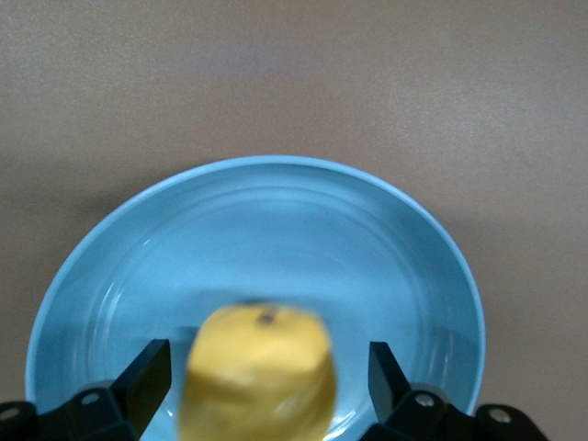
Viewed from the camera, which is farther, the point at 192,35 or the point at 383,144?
the point at 383,144

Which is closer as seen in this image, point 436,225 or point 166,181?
point 166,181

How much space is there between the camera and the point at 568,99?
0.17m

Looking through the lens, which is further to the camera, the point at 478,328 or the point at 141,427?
the point at 478,328

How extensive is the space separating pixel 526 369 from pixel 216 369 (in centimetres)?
17.3

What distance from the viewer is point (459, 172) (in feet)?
0.56

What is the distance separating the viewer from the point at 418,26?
0.509 feet

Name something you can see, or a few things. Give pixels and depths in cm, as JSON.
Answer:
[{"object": "potato", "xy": [258, 372], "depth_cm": 13.8}, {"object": "blue plate", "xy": [276, 220], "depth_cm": 15.5}]

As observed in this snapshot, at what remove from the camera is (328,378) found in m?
0.15

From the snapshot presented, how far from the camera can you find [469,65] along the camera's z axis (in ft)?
0.53

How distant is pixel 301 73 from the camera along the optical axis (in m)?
0.15

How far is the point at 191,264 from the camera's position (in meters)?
0.15

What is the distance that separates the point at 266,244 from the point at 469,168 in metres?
0.10

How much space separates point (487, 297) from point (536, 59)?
119 mm

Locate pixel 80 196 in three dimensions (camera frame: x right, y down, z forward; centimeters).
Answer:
(-9.0, -1.1, 14.7)

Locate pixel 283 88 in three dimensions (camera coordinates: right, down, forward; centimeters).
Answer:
(-0.6, -5.7, 15.1)

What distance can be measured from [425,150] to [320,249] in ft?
0.22

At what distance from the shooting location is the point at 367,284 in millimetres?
165
